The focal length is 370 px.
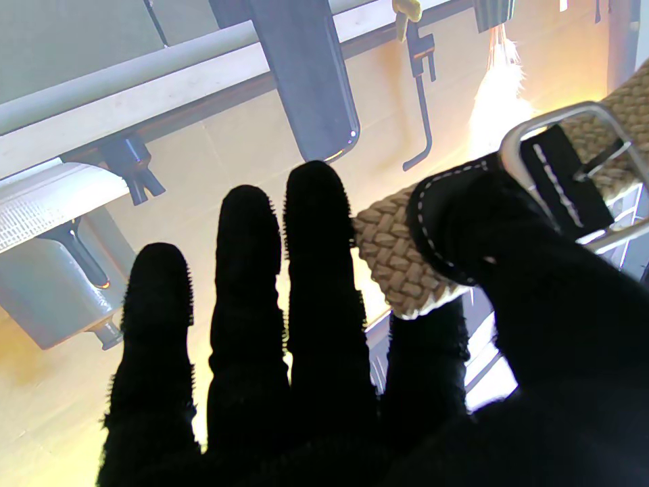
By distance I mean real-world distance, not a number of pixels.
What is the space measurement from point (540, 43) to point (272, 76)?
1.646 ft

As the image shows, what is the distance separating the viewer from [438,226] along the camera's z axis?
3.59 inches

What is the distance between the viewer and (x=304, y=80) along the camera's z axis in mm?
376

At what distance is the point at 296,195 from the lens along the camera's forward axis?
0.103m

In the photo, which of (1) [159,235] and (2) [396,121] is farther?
(2) [396,121]

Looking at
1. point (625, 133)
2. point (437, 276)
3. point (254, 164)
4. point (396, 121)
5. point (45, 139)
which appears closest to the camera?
point (437, 276)

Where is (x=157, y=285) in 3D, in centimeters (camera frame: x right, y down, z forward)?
(-4.8, 1.2, 10.6)

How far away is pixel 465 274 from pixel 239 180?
30.7cm

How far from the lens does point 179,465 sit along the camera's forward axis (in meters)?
0.076

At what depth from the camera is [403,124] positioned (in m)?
0.474

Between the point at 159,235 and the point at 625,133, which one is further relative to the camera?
the point at 159,235

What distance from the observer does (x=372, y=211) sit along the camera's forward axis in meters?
0.102

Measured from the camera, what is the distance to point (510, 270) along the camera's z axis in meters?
0.067

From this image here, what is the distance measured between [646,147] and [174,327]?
0.152m

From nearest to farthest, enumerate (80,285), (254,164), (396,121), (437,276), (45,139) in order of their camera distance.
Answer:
1. (437,276)
2. (45,139)
3. (80,285)
4. (254,164)
5. (396,121)

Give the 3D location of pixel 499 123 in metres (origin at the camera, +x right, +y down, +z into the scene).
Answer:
(0.280, -0.193, 0.599)

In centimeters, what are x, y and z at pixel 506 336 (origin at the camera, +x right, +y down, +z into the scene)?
(3.1, 1.6, 6.3)

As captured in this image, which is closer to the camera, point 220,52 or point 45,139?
point 45,139

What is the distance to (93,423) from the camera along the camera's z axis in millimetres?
342

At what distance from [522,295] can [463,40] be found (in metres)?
0.538

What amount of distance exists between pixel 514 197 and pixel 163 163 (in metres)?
0.305

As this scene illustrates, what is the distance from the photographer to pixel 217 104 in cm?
33.3

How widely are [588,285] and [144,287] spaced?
105 mm
